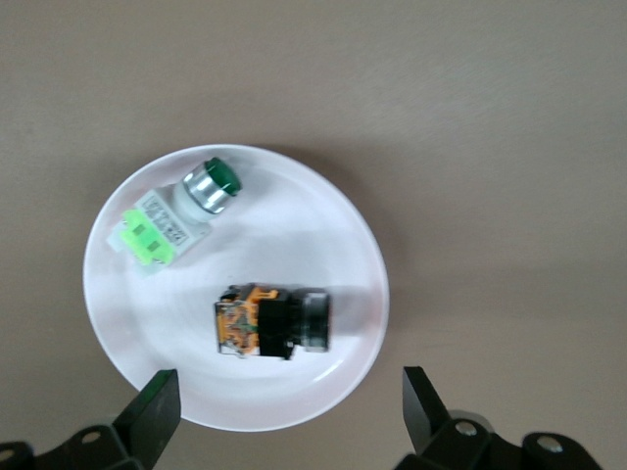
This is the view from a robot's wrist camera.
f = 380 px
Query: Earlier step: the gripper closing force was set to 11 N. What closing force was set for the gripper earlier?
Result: The gripper closing force was set to 11 N.
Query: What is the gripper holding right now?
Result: Nothing
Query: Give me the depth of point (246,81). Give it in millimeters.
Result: approximately 213 mm
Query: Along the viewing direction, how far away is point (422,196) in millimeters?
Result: approximately 222 mm
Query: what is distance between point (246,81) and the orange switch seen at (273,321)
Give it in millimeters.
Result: approximately 137 mm
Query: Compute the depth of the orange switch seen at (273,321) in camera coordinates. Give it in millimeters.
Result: approximately 215 mm
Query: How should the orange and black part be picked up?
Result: Gently, by its sides
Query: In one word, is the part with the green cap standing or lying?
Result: Lying
